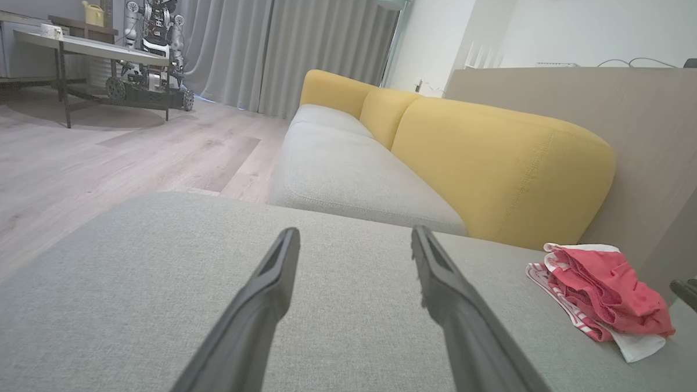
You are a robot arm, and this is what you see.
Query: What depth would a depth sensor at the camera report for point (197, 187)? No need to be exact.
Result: It's 1.3 m away.
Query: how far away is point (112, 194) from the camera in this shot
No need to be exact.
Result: Point (112, 194) sits about 1.1 m away.
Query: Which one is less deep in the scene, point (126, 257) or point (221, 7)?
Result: Point (126, 257) is the nearer one.
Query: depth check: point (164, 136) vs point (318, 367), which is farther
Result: Point (164, 136) is further away.
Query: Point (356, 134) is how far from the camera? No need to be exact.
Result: I'd estimate 1.7 m.
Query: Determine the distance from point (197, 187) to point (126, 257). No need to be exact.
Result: About 1.1 m apart.
